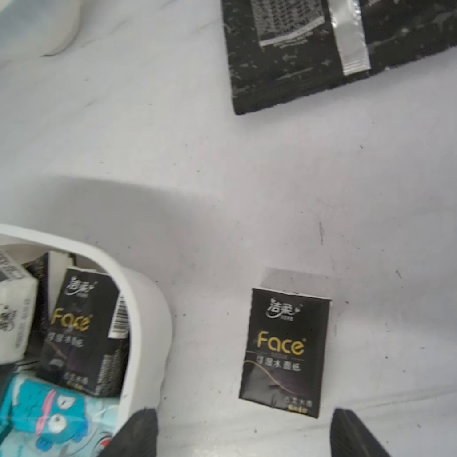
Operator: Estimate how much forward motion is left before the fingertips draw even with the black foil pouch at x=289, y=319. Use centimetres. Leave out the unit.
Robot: 7.5
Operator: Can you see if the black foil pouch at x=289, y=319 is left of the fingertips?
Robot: No.
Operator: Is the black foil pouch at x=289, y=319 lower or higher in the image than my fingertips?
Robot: Higher.
